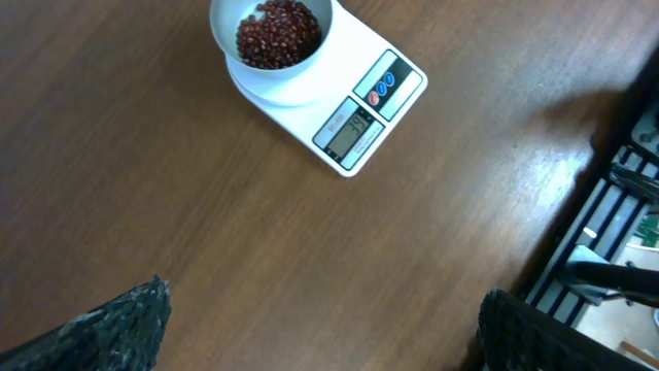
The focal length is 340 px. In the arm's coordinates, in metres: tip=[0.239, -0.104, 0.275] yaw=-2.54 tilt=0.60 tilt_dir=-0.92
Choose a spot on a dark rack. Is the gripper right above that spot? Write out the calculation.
Dark rack: pixel (608, 215)
Going straight down, the gripper lands at: (335, 250)
Error right in the picture ≈ 0.302 m
Error up in the picture ≈ 0.042 m
Picture right, in the arm's axes = (cos(yaw), sin(yaw)) = (cos(-2.54), sin(-2.54)) = (-0.824, -0.566)
Picture up, in the arm's axes = (-sin(yaw), cos(yaw)) = (0.566, -0.824)
Move = error right × picture right + error up × picture up = 0.302 × (-0.824, -0.566) + 0.042 × (0.566, -0.824) = (-0.225, -0.206) m
Target = tip + move = (0.239, -0.104) + (-0.225, -0.206) = (0.014, -0.310) m
Length of the move = √((-0.225)² + (-0.206)²) = 0.305 m
Lined up (within 0.02 m)? 0.305 ≥ 0.02, so no
